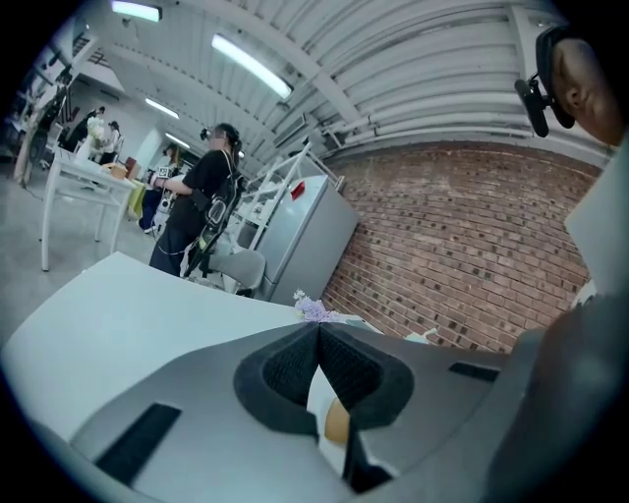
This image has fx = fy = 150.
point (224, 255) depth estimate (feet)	3.5
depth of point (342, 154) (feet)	6.9
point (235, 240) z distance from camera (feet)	6.6
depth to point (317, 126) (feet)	6.1
